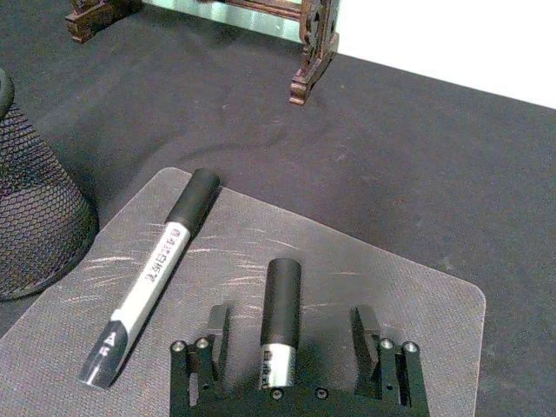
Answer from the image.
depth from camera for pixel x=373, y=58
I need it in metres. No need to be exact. 0.35 metres
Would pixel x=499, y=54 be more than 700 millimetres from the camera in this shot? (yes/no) no
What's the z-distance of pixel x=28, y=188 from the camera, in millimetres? 165 millimetres
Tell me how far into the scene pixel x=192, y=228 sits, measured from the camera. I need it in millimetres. 209 millimetres
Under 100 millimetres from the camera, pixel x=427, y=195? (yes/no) no
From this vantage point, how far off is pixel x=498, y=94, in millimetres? 318 millimetres
